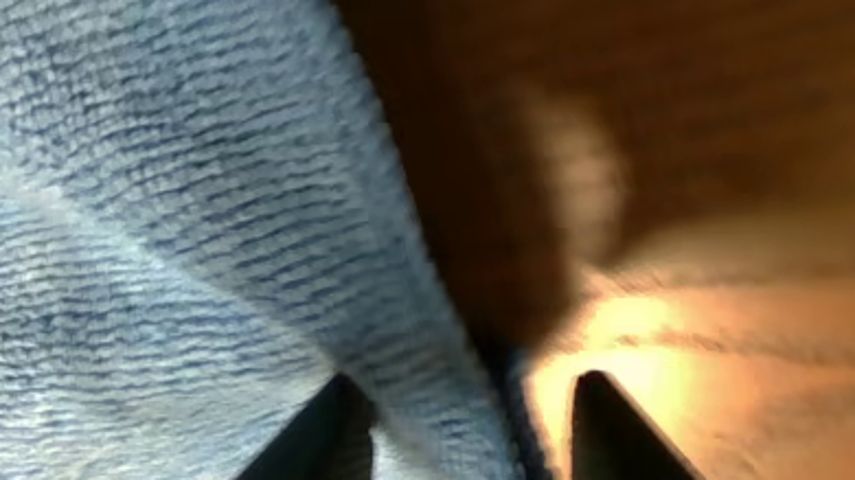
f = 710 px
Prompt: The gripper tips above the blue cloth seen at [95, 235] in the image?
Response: no

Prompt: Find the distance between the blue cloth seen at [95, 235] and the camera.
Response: 11.6 cm

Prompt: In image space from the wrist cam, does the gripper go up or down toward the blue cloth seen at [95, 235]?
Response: up

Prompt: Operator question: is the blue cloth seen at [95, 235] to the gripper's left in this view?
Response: yes

